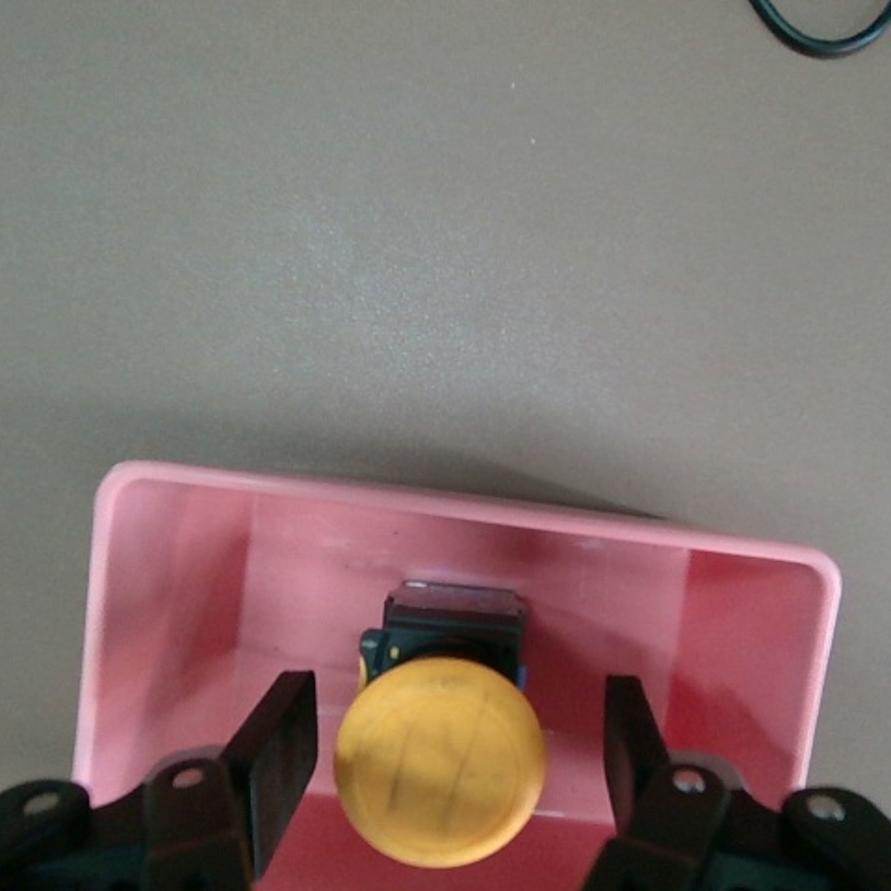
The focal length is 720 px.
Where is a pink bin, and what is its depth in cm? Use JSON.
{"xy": [234, 580], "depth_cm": 19.6}
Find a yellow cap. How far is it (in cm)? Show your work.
Location: (440, 747)
Edge pixels: (335, 761), (544, 761)
Span in the image = 544 − 335 = 209 px
Real span ≈ 3.8 cm
Distance from the camera = focal length × real span ÷ span in the image = 720 × 3.8 ÷ 209 = 13.1 cm
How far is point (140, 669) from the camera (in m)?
0.149
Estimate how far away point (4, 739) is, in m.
0.206
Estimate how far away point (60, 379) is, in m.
0.200
